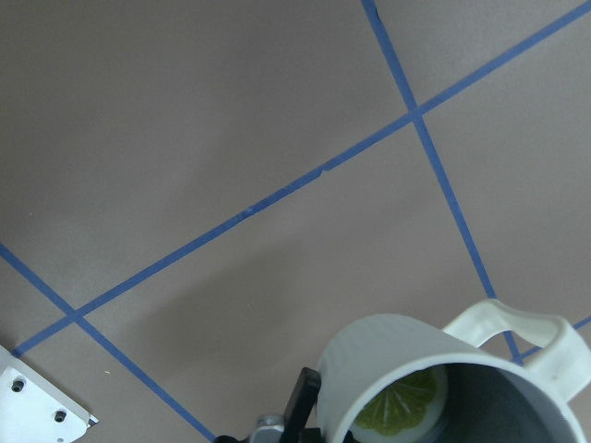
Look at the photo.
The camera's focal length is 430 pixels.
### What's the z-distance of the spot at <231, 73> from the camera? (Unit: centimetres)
37 cm, roughly.

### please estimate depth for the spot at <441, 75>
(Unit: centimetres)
Its depth is about 40 cm.

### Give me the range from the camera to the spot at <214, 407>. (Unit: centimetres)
53 cm.

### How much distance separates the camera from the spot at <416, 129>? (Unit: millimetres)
Somewhere near 420 mm.

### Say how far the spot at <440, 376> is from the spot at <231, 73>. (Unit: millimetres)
Estimated: 284 mm.

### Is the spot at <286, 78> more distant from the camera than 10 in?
Yes.

